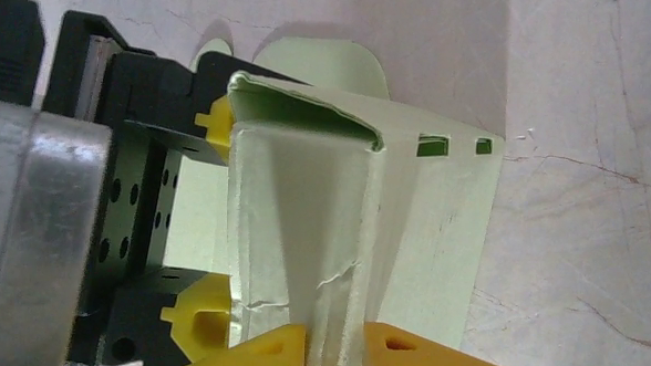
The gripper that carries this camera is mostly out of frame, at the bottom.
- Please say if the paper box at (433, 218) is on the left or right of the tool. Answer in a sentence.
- Pretty sure it's right.
